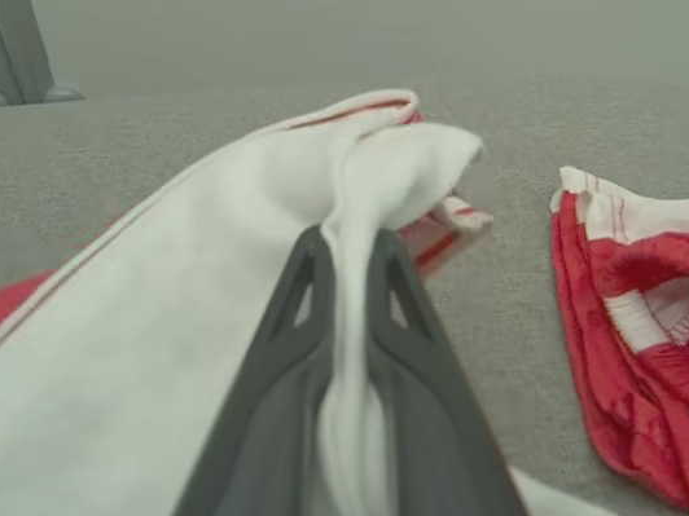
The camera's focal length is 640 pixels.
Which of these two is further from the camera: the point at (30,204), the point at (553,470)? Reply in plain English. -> Looks like the point at (30,204).
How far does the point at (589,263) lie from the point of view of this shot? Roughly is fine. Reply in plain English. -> Somewhere near 25 centimeters.
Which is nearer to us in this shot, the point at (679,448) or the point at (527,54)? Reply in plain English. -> It looks like the point at (679,448) is nearer.
